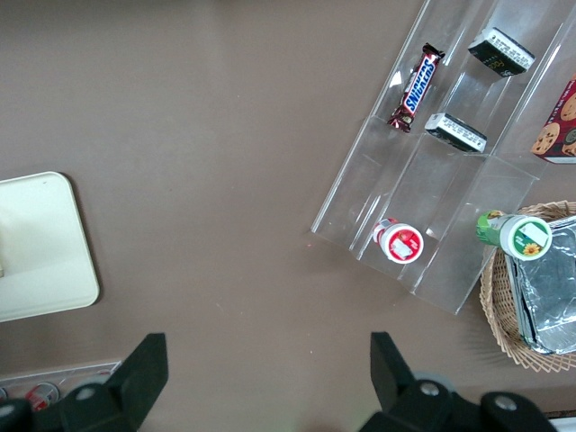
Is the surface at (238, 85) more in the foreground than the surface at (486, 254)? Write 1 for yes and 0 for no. 0
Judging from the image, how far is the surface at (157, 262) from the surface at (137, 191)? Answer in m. About 0.129 meters.
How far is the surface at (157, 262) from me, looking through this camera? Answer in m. Roughly 0.634 meters from the viewpoint.
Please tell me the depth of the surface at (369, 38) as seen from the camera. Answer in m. That's 0.580 meters.
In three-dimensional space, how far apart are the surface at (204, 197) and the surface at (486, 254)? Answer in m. Somewhere around 0.447 meters.
